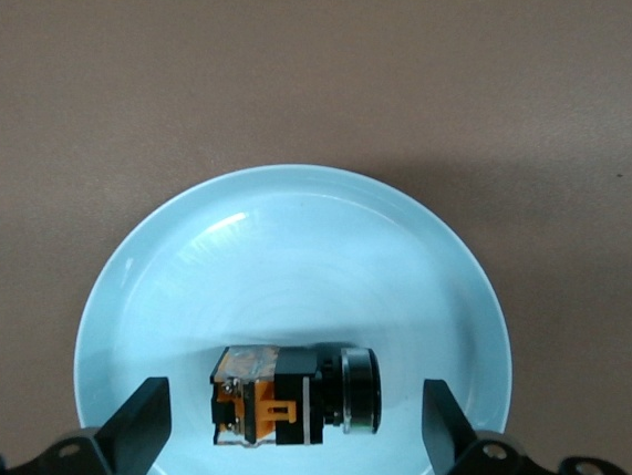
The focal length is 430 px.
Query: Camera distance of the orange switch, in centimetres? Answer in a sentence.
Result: Its depth is about 16.4 cm.
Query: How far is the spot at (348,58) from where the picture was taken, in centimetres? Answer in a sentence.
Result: The depth is 18.6 cm.
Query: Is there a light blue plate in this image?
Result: yes
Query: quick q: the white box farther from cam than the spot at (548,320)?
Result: I can't find the white box in this picture.
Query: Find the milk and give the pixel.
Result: I can't find the milk in this picture.
